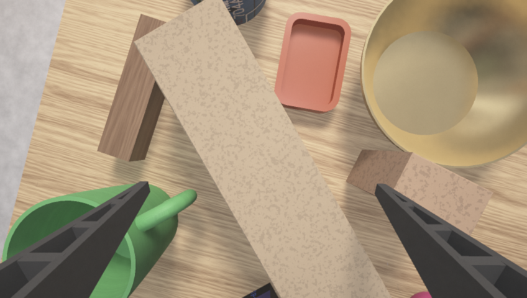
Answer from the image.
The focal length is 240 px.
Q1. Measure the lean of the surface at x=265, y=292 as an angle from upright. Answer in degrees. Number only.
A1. 0

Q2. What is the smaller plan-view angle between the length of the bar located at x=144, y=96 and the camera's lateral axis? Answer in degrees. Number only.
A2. 71

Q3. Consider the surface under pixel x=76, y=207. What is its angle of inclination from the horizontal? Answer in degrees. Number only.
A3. 86

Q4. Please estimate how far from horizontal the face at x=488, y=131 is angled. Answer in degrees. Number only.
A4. 55

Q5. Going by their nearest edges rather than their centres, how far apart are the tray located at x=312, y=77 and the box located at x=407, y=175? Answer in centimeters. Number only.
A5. 4

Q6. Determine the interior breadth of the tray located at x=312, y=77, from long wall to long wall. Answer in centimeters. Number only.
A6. 4

